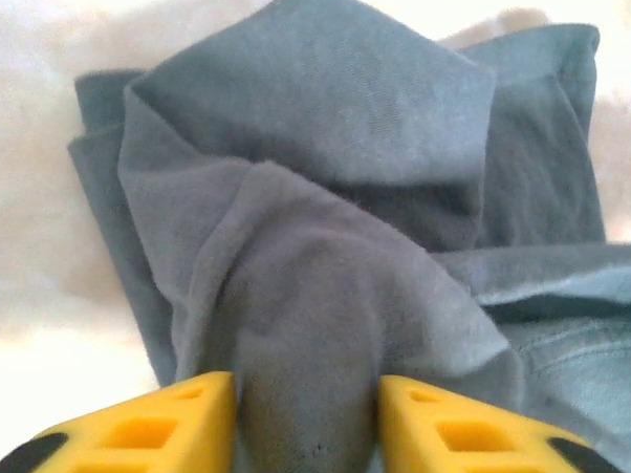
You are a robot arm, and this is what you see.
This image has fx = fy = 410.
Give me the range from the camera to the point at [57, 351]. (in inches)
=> 4.7 in
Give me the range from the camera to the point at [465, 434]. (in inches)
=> 2.8 in
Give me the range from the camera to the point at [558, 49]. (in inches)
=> 7.7 in
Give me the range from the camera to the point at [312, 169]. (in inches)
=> 5.2 in
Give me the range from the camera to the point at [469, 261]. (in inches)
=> 4.5 in
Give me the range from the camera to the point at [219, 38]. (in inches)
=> 4.8 in
